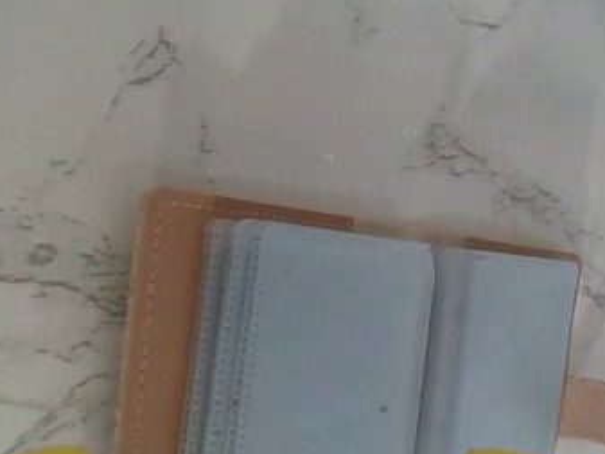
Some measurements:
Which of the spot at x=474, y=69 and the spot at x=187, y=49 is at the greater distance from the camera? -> the spot at x=474, y=69
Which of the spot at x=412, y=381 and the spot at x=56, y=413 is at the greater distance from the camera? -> the spot at x=412, y=381
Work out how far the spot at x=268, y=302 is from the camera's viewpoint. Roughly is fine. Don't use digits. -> fourteen centimetres
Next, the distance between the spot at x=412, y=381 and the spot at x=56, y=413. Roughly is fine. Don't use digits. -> eight centimetres
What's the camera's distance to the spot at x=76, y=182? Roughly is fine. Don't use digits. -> thirteen centimetres
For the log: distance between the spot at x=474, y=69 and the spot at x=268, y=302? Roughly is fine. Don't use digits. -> ten centimetres
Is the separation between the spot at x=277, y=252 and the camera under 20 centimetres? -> yes
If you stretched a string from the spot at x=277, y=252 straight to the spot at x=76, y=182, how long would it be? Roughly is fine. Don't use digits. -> four centimetres
